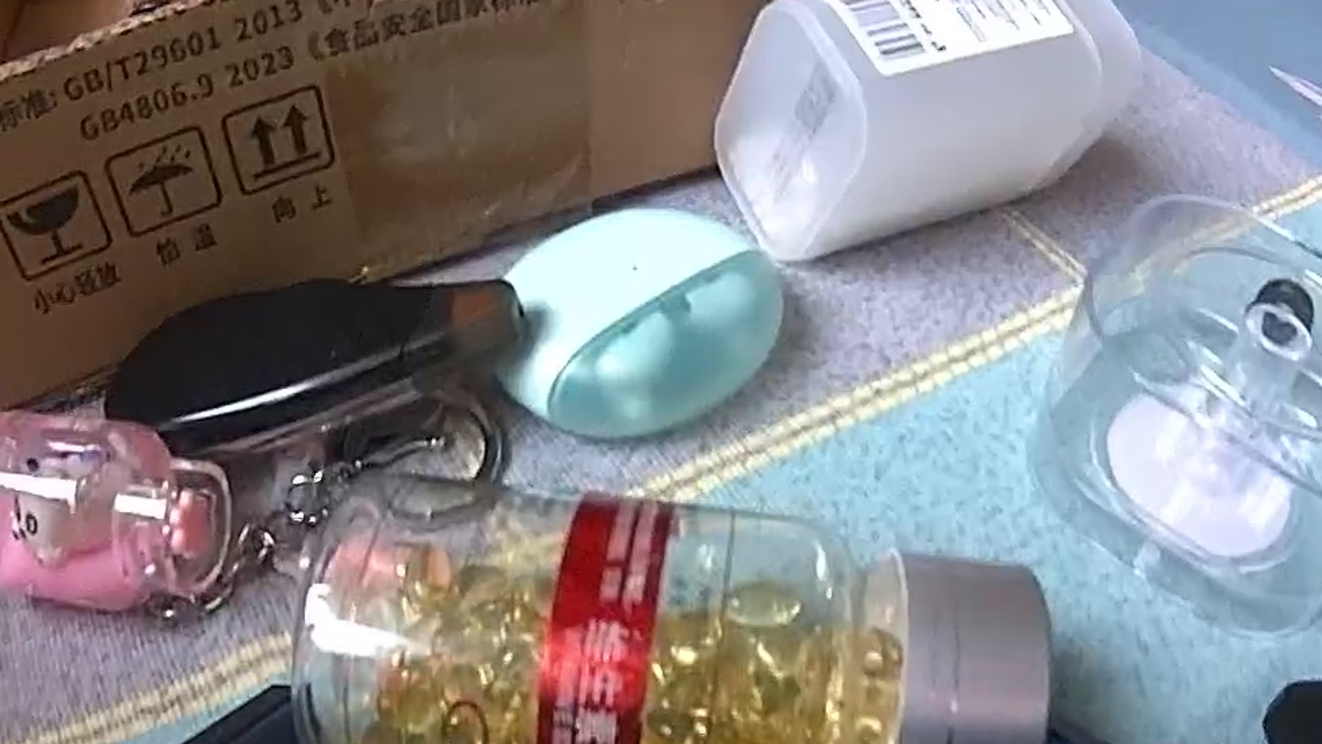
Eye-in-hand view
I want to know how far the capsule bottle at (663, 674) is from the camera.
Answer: About 4.4 inches.
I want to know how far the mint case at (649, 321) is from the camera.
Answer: About 7.1 inches.
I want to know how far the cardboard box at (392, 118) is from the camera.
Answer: About 7.4 inches.
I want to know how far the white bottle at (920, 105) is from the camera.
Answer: About 7.1 inches.
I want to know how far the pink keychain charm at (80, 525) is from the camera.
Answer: About 5.9 inches.
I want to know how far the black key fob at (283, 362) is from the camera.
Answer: About 6.8 inches.
